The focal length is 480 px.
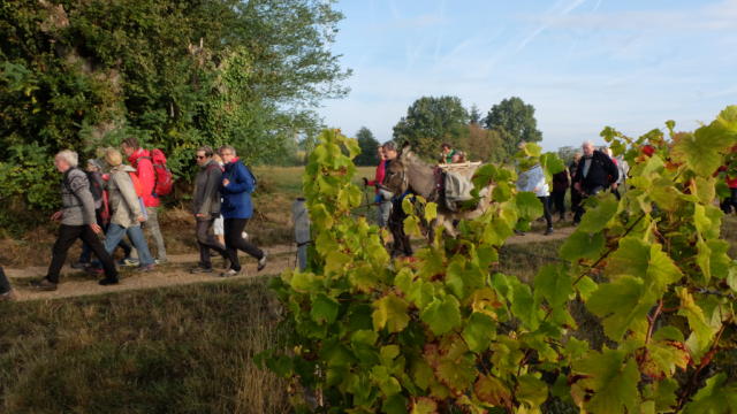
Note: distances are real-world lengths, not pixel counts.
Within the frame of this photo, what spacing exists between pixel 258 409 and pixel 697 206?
2920mm

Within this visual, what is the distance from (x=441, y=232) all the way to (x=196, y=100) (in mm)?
11183

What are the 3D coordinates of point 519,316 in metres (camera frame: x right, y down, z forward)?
(0.46, 0.33, 1.45)

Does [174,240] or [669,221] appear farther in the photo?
[174,240]

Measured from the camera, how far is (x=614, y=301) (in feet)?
3.50

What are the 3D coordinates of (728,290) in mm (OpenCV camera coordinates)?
(1162, 269, 1545)

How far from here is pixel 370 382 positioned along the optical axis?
1.73 meters

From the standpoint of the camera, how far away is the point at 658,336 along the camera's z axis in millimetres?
1239

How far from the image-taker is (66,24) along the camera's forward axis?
10172 millimetres

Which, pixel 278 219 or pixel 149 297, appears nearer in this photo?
pixel 149 297

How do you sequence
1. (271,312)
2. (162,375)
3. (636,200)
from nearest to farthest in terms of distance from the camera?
(636,200)
(162,375)
(271,312)

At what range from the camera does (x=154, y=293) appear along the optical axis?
6.29m

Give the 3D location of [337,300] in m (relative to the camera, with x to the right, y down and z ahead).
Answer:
(-0.12, 0.36, 1.85)

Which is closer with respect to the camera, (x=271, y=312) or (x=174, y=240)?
(x=271, y=312)

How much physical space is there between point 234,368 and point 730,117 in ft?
12.0

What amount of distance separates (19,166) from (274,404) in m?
9.50

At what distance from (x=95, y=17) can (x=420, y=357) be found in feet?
37.4

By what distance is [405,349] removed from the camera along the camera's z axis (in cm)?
174

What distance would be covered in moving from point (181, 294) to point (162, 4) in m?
7.93

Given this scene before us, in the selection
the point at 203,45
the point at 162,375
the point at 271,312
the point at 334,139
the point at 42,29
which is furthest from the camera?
the point at 203,45

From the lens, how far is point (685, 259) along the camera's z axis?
1.47m

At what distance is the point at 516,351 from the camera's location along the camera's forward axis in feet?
5.31

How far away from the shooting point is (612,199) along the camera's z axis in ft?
4.00
